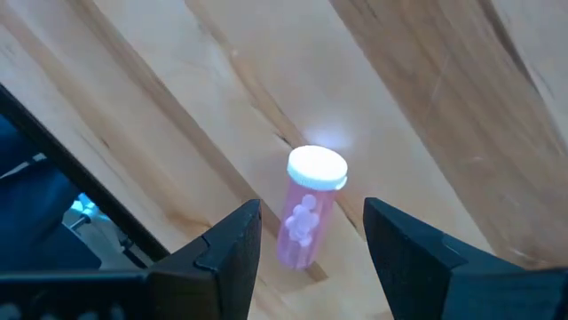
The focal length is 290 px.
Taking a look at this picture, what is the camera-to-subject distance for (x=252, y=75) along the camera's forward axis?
13.6 cm

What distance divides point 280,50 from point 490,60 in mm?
84

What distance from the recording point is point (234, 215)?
89 mm

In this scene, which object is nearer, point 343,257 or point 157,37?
point 157,37

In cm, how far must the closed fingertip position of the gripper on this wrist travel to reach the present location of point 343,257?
8.1

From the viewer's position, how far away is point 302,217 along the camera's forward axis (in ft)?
0.467

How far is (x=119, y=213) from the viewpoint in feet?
0.685

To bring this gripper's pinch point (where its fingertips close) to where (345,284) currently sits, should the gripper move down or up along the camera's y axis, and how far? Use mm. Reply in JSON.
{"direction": "down", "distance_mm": 62}

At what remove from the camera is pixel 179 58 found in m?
0.141

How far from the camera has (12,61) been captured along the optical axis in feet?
0.547

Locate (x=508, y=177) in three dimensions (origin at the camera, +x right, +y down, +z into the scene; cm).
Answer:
(9.9, 0.8, 13.0)

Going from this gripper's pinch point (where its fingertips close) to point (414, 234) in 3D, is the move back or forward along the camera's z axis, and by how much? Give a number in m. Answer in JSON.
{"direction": "back", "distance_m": 0.035}

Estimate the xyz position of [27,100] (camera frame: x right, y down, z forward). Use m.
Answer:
(-0.164, -0.038, 0.178)

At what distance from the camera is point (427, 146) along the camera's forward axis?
0.433 ft

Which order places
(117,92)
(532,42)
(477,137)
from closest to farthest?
(532,42) → (477,137) → (117,92)

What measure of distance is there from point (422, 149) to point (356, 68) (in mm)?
49

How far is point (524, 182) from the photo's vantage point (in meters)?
0.129

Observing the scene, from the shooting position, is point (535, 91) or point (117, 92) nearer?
point (535, 91)

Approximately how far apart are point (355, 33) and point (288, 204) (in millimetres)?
85

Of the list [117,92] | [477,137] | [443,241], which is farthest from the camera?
[117,92]

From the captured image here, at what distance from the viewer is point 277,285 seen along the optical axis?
0.668ft

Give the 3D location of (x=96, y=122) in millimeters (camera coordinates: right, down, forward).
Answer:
(-118, -23, 173)

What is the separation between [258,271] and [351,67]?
0.148 meters

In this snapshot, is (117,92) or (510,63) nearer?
(510,63)

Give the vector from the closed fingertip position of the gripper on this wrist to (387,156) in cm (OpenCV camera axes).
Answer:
(3.7, -2.1, 3.0)

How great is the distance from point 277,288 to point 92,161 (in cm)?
15.3

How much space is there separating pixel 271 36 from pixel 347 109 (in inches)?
1.86
